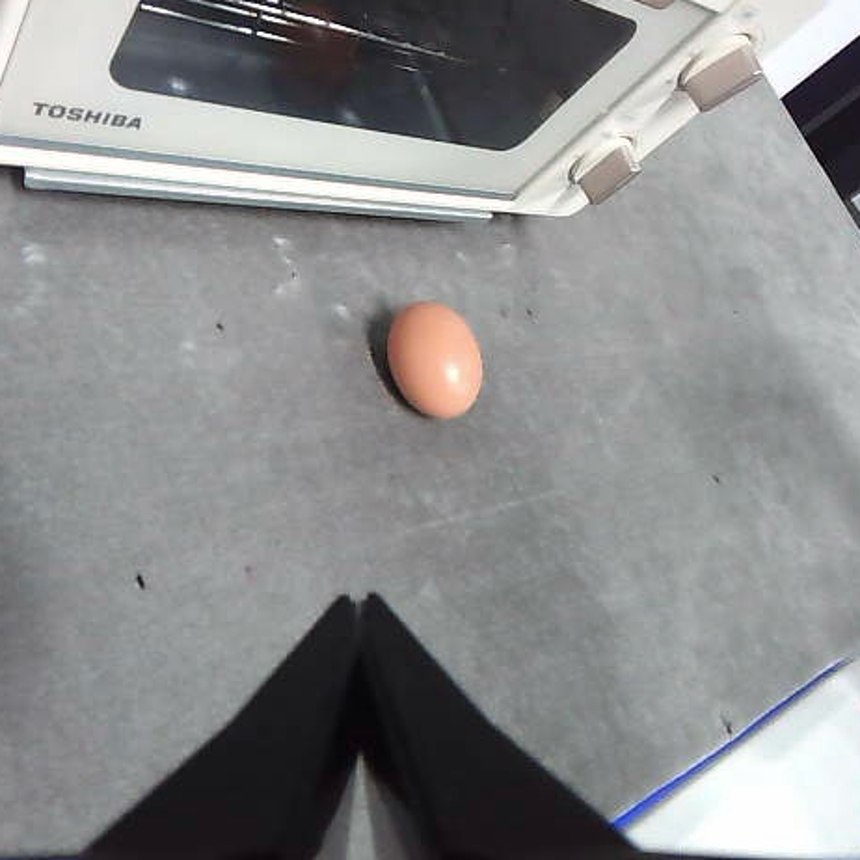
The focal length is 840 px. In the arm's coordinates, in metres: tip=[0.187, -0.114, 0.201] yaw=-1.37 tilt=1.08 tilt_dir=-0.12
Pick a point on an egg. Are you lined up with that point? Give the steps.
Egg: at (434, 362)
Spot straight below the gripper: (48, 837)
Offset right in the image ≈ 0.126 m
Offset up in the image ≈ 0.210 m
Image right, in the arm's axes = (cos(yaw), sin(yaw)) = (cos(-1.37), sin(-1.37)) = (0.199, -0.980)
Image up, in the arm's axes = (-sin(yaw), cos(yaw)) = (0.980, 0.199)
Move = offset right × image right + offset up × image up = 0.126 × (0.199, -0.980) + 0.210 × (0.980, 0.199) = (0.231, -0.082) m
Target = tip + move = (0.187, -0.114) + (0.231, -0.082) = (0.418, -0.196) m
Distance to move = √(0.231² + (-0.082)²) = 0.245 m
Lined up (within 0.02 m)? 0.245 ≥ 0.02, so no
